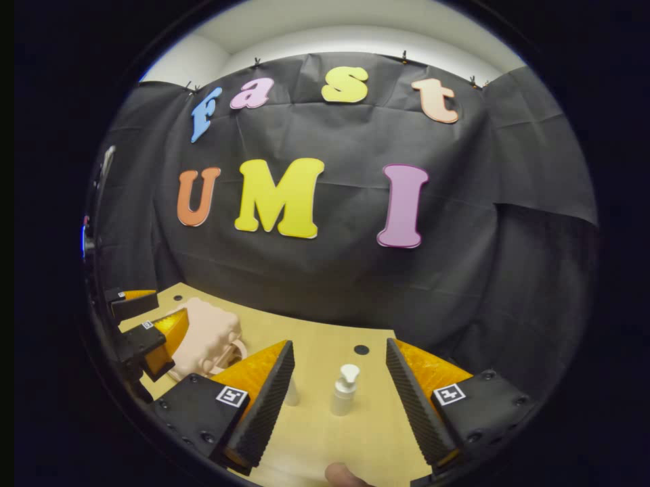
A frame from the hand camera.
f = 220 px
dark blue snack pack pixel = No dark blue snack pack in view
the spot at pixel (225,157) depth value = 86 centimetres
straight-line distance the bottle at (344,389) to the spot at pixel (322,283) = 50 centimetres
